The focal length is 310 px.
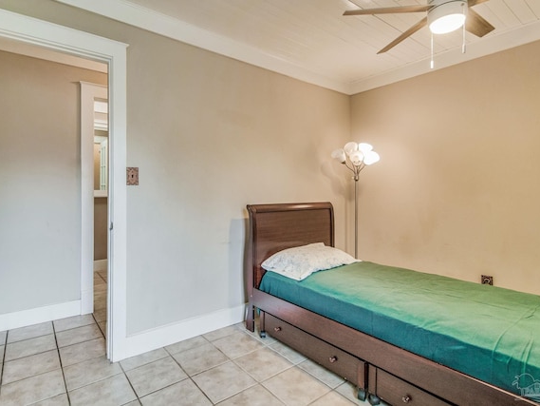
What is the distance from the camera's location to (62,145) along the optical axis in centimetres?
299

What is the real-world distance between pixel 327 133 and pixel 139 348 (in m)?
2.87

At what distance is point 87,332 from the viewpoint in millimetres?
2694

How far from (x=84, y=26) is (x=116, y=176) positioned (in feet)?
3.36

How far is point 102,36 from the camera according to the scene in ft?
6.94

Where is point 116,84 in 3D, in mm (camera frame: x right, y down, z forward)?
(-1103, -851, 2178)

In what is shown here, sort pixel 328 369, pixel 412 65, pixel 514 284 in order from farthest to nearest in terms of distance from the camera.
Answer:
pixel 412 65
pixel 514 284
pixel 328 369

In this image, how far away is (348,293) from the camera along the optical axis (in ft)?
6.72

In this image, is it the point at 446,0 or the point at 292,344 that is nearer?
the point at 446,0

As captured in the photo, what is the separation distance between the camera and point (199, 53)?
259 centimetres

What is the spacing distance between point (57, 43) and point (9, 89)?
48.4 inches

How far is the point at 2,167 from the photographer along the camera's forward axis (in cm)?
269

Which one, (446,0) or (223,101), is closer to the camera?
(446,0)

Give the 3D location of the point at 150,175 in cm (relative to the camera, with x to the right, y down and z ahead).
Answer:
(-93, -21, 236)

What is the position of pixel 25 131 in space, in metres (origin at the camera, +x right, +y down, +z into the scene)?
(-2.27, -0.66, 2.80)

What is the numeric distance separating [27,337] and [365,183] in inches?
146

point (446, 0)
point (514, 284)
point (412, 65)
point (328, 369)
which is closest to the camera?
point (446, 0)

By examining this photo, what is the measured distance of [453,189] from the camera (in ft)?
9.81

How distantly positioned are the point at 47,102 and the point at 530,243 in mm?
4456

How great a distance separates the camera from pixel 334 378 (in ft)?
6.72

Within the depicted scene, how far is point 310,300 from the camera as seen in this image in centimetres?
221

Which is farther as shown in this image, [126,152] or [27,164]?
[27,164]

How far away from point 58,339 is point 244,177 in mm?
2101
